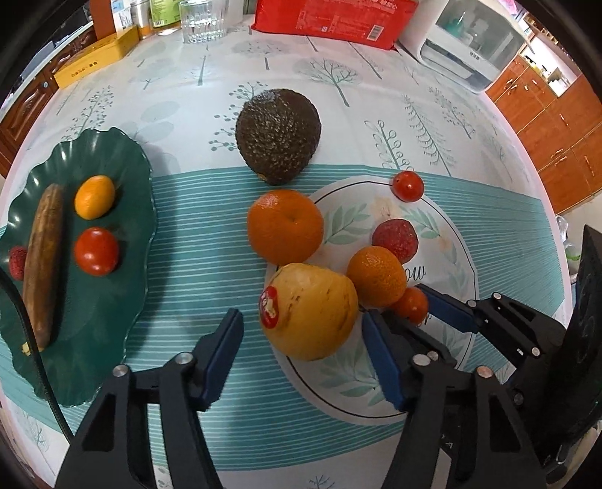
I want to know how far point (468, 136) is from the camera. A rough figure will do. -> The distance between the lens and point (468, 136) is 10 inches.
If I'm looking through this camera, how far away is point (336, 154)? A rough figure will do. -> From the lens, point (336, 154) is about 7 inches away.
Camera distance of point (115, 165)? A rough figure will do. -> The camera sees point (115, 165) at a depth of 5 inches.
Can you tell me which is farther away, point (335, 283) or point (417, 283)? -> Measured from the camera, the farther of point (335, 283) and point (417, 283) is point (417, 283).
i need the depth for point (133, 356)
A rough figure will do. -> Measured from the camera, point (133, 356) is 5 inches away.
